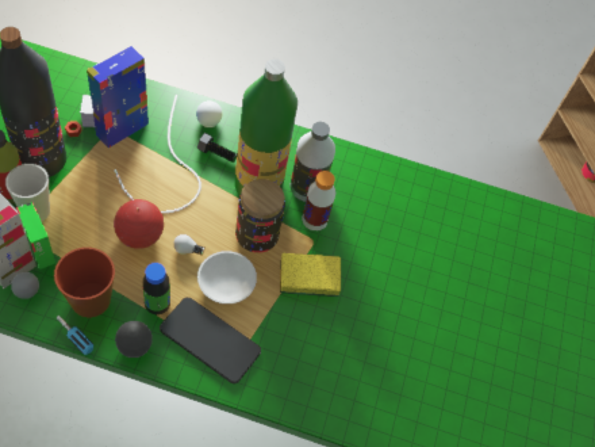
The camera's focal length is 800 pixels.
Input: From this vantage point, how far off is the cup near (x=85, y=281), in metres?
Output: Roughly 1.29 m.
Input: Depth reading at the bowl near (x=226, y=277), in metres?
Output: 1.33 m from the camera.
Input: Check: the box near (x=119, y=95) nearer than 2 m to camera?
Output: yes
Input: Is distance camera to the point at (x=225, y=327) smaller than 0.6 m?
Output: no
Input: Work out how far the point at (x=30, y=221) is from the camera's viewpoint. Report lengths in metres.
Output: 1.25 m.
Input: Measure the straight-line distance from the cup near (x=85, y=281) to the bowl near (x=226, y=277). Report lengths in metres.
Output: Just about 0.23 m.
